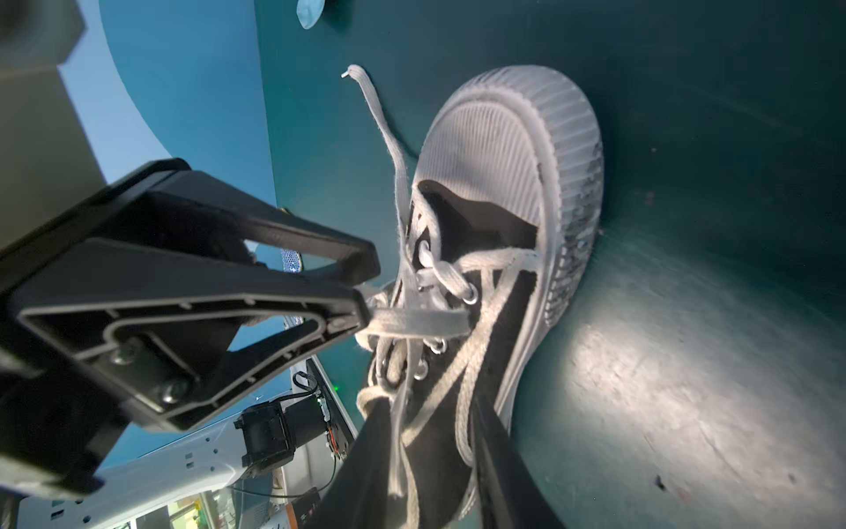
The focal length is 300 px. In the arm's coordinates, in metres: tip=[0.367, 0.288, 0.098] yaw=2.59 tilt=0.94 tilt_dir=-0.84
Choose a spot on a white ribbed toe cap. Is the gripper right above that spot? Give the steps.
White ribbed toe cap: pixel (494, 150)
Where the gripper would land: (516, 354)
Gap right in the image ≈ -0.012 m
Gap up in the image ≈ 0.076 m
Image right, in the arm's axes = (cos(yaw), sin(yaw)) = (cos(2.59), sin(2.59)) = (-0.852, 0.524)
Image up, in the arm's axes = (-sin(yaw), cos(yaw)) = (-0.524, -0.852)
Move = gap right × image right + gap up × image up = -0.012 × (-0.852, 0.524) + 0.076 × (-0.524, -0.852) = (-0.030, -0.071) m
New position = tip + move = (0.367, 0.288) + (-0.030, -0.071) = (0.337, 0.217) m
Length of the move = √((-0.030)² + (-0.071)²) = 0.077 m
Lined up (within 0.02 m)? 0.077 ≥ 0.02, so no
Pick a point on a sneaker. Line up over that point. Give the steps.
Sneaker: pixel (514, 298)
Where the gripper would land: (516, 354)
Gap right in the image ≈ 0.000 m
Gap up in the image ≈ 0.025 m
Image right, in the arm's axes = (cos(yaw), sin(yaw)) = (cos(2.59), sin(2.59)) = (-0.852, 0.524)
Image up, in the arm's axes = (-sin(yaw), cos(yaw)) = (-0.524, -0.852)
Move = gap right × image right + gap up × image up = 0.000 × (-0.852, 0.524) + 0.025 × (-0.524, -0.852) = (-0.013, -0.021) m
New position = tip + move = (0.367, 0.288) + (-0.013, -0.021) = (0.354, 0.267) m
Length of the move = √((-0.013)² + (-0.021)²) = 0.025 m
Lined up before moving (within 0.02 m)? 0.025 ≥ 0.02, so no
